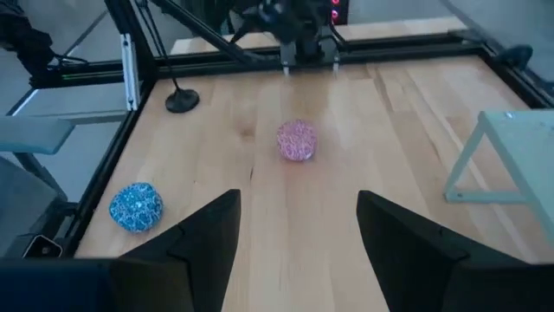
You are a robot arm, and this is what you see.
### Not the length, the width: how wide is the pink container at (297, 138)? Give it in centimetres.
5.9 cm, roughly.

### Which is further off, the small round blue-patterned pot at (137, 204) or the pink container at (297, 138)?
The pink container is further away.

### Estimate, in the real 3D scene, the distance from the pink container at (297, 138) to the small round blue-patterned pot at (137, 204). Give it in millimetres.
About 237 mm.

